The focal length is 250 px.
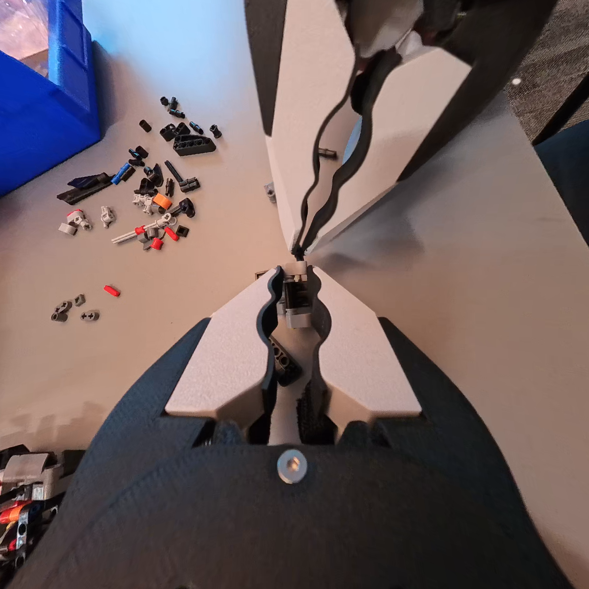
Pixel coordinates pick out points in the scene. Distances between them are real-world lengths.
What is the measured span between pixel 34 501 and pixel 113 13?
20.70 inches

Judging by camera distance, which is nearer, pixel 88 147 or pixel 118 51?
pixel 88 147

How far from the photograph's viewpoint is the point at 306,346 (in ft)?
0.521

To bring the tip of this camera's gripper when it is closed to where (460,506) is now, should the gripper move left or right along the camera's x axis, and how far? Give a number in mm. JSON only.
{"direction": "right", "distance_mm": 29}

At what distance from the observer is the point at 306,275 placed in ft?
0.492

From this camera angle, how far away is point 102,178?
0.235m

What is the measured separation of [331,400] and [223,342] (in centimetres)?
3.9

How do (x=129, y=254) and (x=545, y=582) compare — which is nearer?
(x=545, y=582)

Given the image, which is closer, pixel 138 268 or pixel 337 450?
pixel 337 450

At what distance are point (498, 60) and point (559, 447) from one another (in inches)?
6.45

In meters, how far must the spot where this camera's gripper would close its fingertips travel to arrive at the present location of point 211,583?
0.130

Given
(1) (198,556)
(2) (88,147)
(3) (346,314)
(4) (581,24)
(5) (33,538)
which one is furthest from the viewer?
(4) (581,24)

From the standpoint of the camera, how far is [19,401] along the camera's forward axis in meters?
0.209

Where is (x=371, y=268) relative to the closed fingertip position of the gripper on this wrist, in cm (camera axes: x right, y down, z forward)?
(4.9, -0.1, 0.8)

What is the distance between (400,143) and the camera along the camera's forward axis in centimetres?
9.9

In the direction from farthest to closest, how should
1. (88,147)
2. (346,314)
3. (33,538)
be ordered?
(88,147) → (33,538) → (346,314)

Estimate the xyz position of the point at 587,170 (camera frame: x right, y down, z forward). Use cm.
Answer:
(25.8, -11.0, 21.8)

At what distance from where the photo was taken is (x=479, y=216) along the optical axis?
0.150 meters

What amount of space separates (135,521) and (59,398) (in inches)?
9.03

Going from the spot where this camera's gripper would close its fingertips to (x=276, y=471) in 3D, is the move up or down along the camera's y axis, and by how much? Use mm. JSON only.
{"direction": "down", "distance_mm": 51}

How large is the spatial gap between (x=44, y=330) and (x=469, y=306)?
0.333m

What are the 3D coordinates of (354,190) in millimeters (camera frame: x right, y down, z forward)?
(28, -48, 114)

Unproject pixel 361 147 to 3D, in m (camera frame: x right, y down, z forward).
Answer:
(0.029, -0.063, 0.105)

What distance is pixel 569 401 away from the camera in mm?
120

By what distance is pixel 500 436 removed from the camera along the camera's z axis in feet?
0.404

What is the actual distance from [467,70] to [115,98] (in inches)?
13.85

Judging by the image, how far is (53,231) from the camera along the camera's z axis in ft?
0.817
